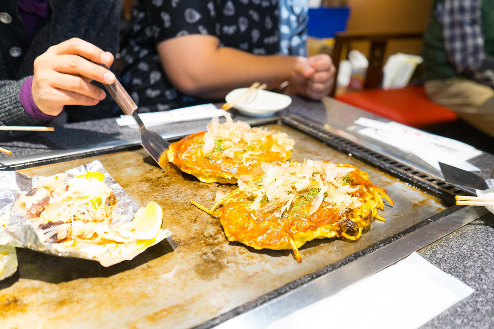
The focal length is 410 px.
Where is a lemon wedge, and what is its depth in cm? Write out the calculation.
Location: (148, 222)
Edge pixels: (140, 239), (157, 203)
Size in the image = √((157 - 140)² + (239 - 203)²) = 40 px
Actual size ≈ 4.9 cm
Depth = focal length · actual size / size in the image = 410 · 4.9 / 40 = 50.2 cm
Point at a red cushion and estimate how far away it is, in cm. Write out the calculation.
Location: (401, 105)
Edge pixels: (338, 96), (457, 116)
Size in the image = √((457 - 338)² + (116 - 96)²) = 121 px
Actual size ≈ 37.2 cm
Depth = focal length · actual size / size in the image = 410 · 37.2 / 121 = 126.0 cm
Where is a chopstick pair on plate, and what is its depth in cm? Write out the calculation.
Location: (244, 95)
Edge pixels: (222, 108), (264, 83)
Size in the image = √((264 - 222)² + (108 - 83)²) = 49 px
Actual size ≈ 10.4 cm
Depth = focal length · actual size / size in the image = 410 · 10.4 / 49 = 87.0 cm
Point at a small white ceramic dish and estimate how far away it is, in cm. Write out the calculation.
Location: (259, 102)
Edge pixels: (225, 99), (290, 103)
Size in the image = √((290 - 225)² + (103 - 99)²) = 65 px
Actual size ≈ 13.7 cm
Depth = focal length · actual size / size in the image = 410 · 13.7 / 65 = 86.4 cm
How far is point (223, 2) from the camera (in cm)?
93.9
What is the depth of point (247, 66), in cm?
95.0
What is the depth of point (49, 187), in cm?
56.2
